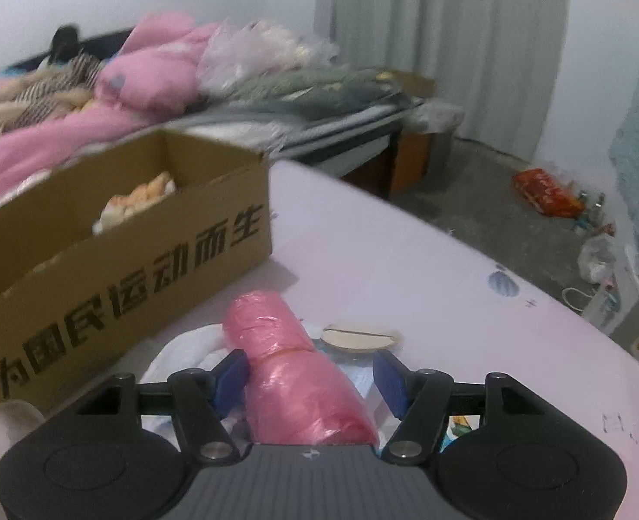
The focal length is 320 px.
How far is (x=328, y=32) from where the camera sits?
2397 millimetres

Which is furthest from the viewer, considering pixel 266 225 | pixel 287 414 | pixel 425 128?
pixel 425 128

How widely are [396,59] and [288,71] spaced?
7.173 ft

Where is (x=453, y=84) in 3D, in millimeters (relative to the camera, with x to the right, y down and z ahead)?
(1061, -1403, 2147)

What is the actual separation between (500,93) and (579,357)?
246.3 cm

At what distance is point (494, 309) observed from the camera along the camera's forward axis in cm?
29.0

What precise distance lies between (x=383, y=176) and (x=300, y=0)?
6.845 feet

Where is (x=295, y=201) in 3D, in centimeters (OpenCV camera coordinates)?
(-3.2, -7.8, 42.5)

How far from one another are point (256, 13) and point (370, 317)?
3078 millimetres

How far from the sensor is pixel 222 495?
39 mm

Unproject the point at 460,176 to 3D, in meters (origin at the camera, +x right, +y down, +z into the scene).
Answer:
(0.799, -0.483, 1.681)

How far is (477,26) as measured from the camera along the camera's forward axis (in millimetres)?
1755

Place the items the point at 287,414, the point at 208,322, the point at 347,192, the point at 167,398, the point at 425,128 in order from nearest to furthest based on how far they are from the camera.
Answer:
the point at 167,398
the point at 287,414
the point at 208,322
the point at 347,192
the point at 425,128

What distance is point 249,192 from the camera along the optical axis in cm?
26.0

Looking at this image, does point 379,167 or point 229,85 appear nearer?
point 229,85

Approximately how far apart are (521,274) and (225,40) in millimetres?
1215

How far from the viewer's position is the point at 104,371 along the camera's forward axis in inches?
8.29

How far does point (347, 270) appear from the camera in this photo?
0.324 meters

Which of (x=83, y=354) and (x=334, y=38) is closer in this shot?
(x=83, y=354)

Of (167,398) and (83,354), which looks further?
(83,354)

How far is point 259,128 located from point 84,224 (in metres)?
0.335

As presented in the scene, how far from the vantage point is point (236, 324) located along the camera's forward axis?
0.534 ft

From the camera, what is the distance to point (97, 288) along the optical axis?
7.10 inches
